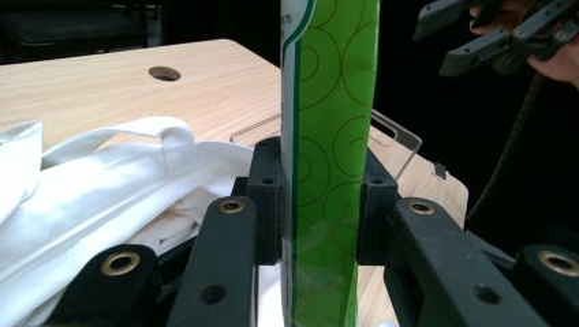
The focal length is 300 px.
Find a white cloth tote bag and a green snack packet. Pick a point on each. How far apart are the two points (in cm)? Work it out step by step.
White cloth tote bag: at (93, 198), depth ≈ 19.5 cm
Green snack packet: at (328, 27), depth ≈ 6.9 cm
Difference in the image plane ≈ 14.9 cm
Depth difference = 19.5 - 6.9 = 12.6 cm
Distance = sqrt(difference in the image plane^2 + depth difference^2) = sqrt(14.9^2 + 12.6^2) = 19.5 cm
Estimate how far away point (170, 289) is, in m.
0.065
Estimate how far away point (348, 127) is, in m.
0.076
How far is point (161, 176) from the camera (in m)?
0.228
